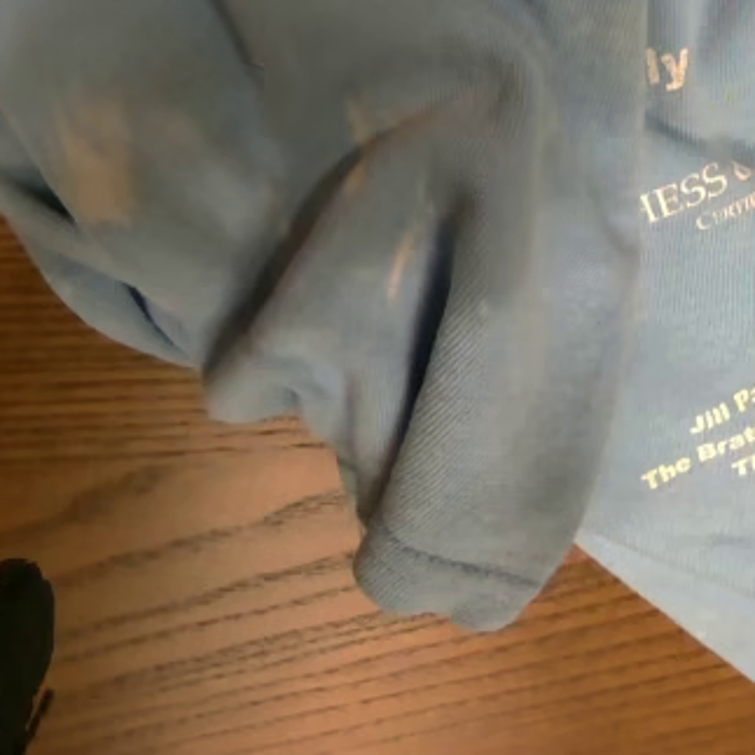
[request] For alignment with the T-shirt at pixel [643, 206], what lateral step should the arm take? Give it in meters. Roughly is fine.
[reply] right 0.05 m
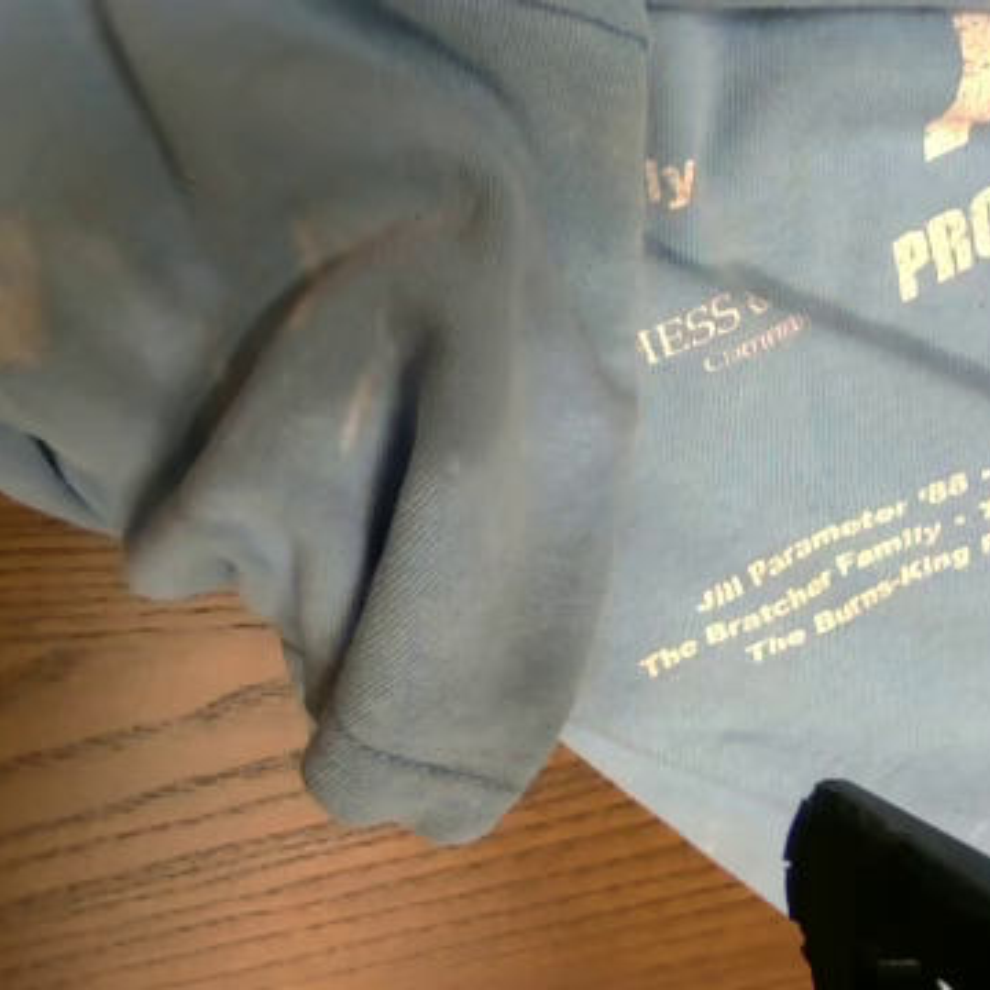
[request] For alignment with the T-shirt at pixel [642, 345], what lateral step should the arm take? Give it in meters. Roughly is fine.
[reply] right 0.05 m
